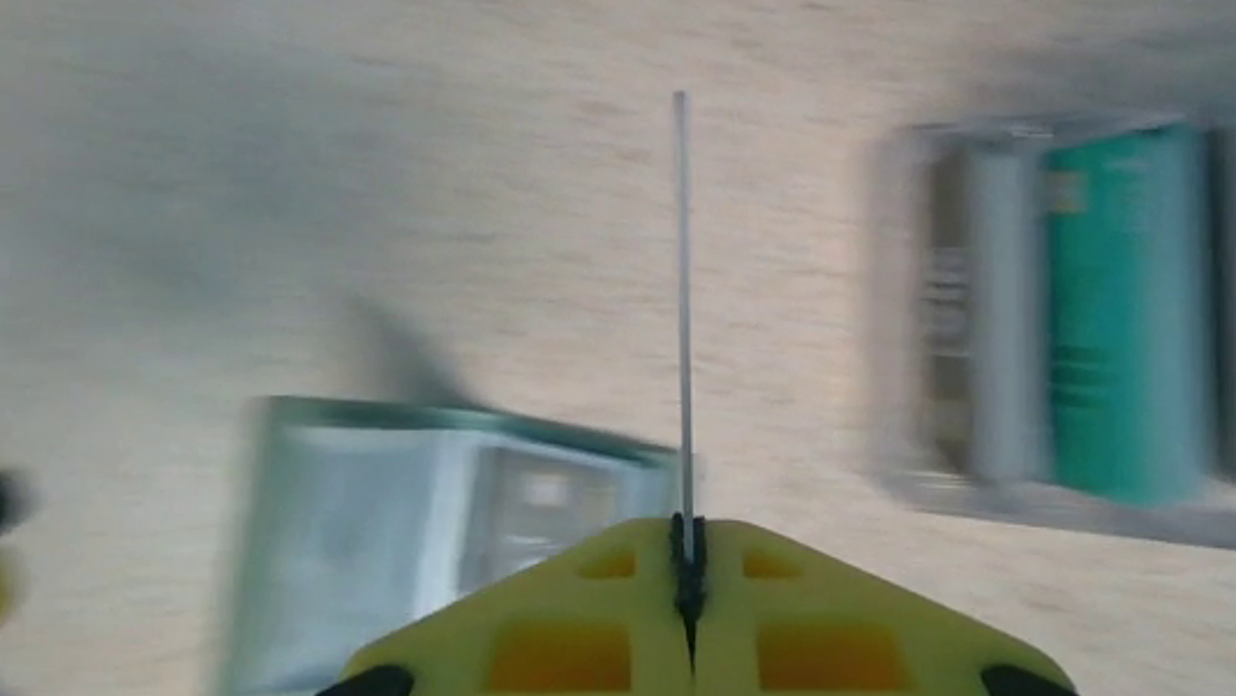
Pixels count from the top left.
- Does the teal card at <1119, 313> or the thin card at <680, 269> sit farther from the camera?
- the thin card
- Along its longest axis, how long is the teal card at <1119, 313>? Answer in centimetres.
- about 8.4 centimetres
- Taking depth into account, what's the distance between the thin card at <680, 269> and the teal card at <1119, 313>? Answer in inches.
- about 5.7 inches
